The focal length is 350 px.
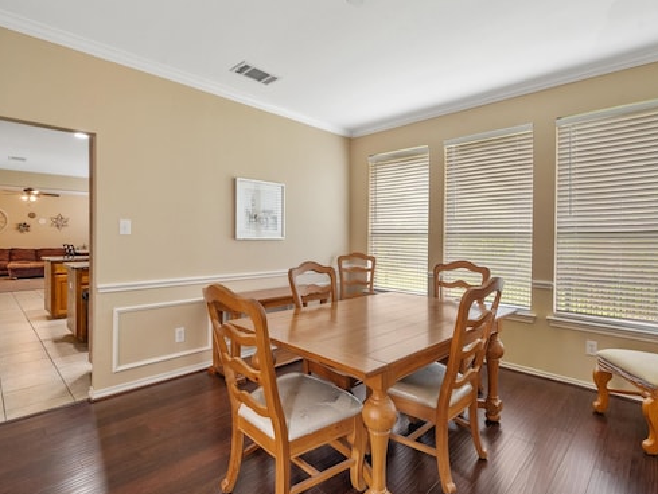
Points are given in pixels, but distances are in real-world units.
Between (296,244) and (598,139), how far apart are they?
2977mm

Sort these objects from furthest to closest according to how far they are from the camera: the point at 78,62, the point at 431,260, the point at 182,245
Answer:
the point at 431,260
the point at 182,245
the point at 78,62

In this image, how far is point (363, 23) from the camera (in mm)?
2311

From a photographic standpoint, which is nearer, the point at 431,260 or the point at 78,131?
the point at 78,131

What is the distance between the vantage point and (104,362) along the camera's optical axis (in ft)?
9.01

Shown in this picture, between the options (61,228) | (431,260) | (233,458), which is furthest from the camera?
(61,228)

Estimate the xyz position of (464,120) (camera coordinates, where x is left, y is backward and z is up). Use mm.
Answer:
(-1404, -3632, 1312)

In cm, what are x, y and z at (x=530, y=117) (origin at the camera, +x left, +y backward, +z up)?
(-183, -319, 118)

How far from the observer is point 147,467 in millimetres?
1933

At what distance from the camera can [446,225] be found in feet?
12.5

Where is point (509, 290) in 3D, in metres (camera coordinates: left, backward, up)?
(-1.73, -3.39, -0.41)

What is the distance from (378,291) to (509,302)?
1517mm

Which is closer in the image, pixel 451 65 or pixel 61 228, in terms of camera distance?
pixel 451 65

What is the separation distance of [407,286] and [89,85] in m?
3.55

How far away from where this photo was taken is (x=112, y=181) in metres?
2.72

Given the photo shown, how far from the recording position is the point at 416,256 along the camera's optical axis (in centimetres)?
411

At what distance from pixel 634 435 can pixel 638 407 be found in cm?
50

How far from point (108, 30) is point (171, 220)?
1.42 metres

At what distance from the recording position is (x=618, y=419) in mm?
2425

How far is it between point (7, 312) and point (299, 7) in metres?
6.45

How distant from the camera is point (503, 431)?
2.28 meters

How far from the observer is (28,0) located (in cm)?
212

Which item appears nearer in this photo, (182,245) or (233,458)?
(233,458)
